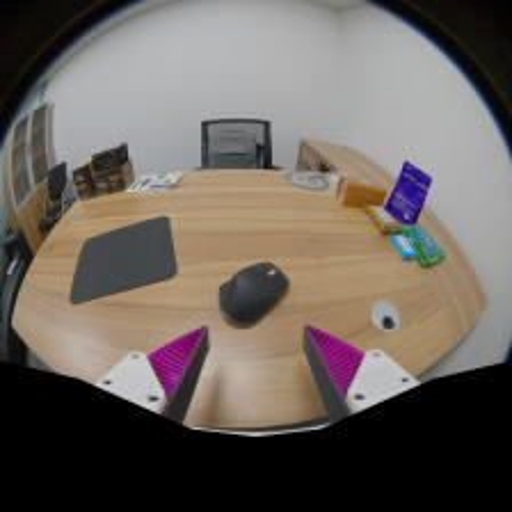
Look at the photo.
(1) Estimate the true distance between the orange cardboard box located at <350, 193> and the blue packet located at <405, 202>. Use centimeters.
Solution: about 20.4 cm
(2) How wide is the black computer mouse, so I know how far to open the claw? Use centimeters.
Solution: about 6.5 cm
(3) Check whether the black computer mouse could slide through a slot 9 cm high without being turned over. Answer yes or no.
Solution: yes
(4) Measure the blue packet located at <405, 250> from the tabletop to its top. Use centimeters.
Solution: about 2.3 cm
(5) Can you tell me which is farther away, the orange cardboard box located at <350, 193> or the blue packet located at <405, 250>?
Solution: the orange cardboard box
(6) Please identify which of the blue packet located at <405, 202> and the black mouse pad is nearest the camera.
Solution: the black mouse pad
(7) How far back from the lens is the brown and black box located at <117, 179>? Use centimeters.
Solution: about 53.9 cm
